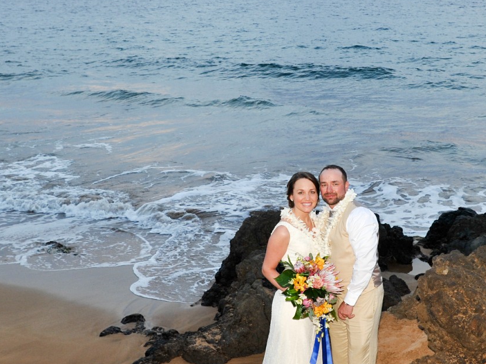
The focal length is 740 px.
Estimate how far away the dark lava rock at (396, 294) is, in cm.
682.8
